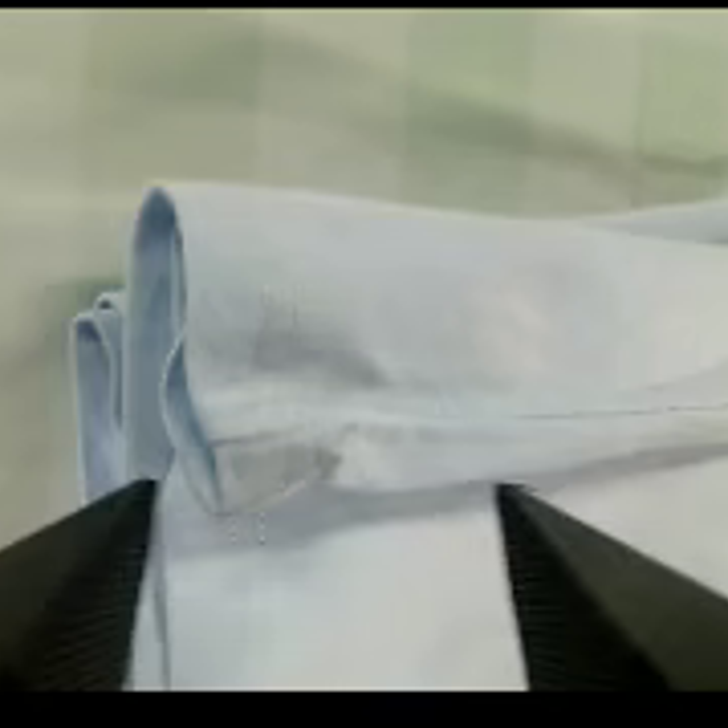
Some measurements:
The range offset of the point at 685,457 beyond the point at 302,343 is 80 mm.
Measured from the camera, the farther of the point at 168,669 and the point at 603,148 is the point at 603,148.
The point at 26,250 sits 195 mm from the camera.
The point at 372,79 has a depth from the camera of 233 mm.
The depth of the point at 392,498 is 248 mm.
The straight-line distance between the point at 302,343 and the point at 26,250 is 64 mm.
